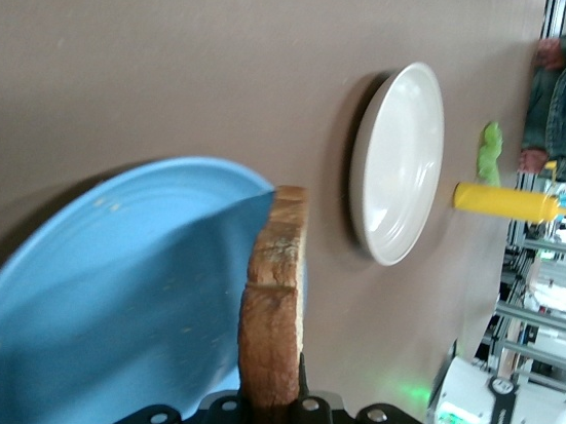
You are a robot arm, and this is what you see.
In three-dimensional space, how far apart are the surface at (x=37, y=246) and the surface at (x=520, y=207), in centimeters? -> 68.8cm.
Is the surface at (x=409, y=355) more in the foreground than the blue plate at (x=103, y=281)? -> No.
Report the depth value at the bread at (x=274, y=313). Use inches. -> 4.7in.
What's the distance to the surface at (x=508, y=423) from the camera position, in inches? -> 31.4in.
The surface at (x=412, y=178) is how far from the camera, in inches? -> 18.3in.
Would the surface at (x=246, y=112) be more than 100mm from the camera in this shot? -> Yes.
